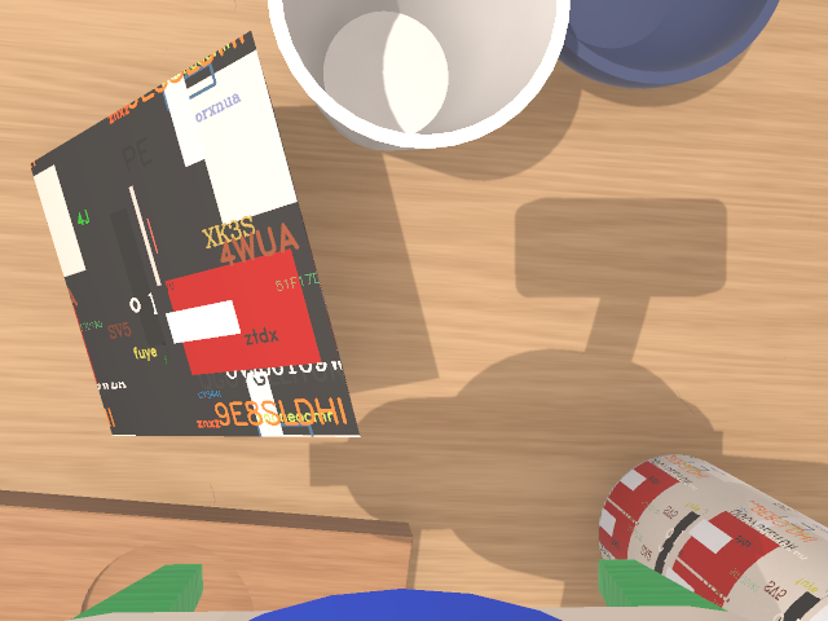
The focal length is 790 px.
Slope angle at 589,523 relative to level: 0°
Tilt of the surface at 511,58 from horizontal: 83°
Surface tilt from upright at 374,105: 90°
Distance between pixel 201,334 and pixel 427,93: 4.3 inches
